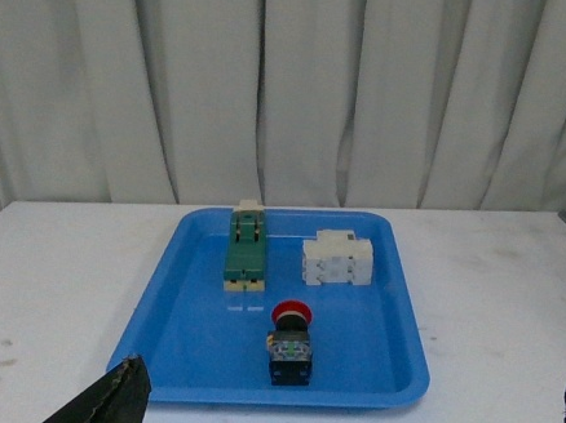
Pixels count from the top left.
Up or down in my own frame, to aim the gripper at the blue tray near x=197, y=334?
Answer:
down
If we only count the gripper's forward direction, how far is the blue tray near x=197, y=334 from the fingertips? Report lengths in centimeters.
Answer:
around 33.1 cm
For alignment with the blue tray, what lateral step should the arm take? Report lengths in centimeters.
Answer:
left: 11.3 cm
